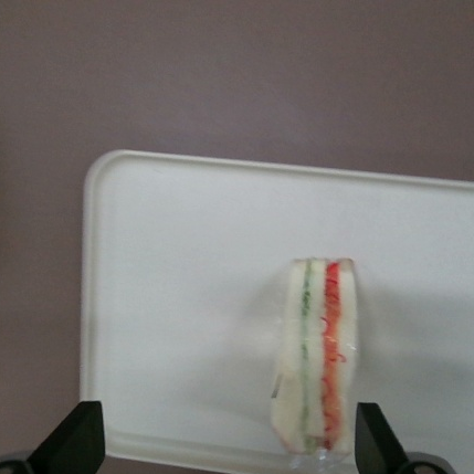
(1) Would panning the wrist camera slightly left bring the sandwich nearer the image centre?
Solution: no
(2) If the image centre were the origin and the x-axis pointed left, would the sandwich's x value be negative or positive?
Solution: negative
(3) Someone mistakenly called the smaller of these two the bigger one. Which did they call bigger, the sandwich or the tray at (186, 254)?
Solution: the sandwich
